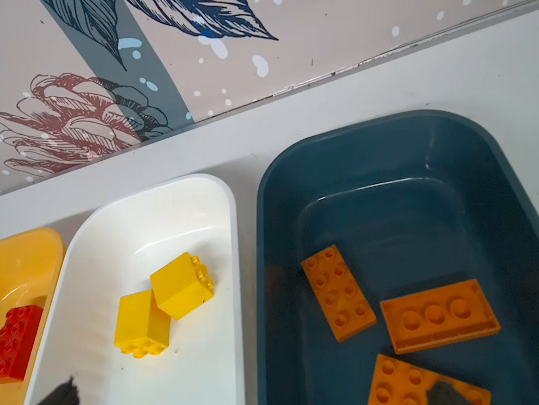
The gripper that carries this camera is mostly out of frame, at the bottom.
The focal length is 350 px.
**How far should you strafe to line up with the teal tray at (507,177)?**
15.2 cm right, roughly.

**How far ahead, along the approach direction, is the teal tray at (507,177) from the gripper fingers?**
13.3 cm.

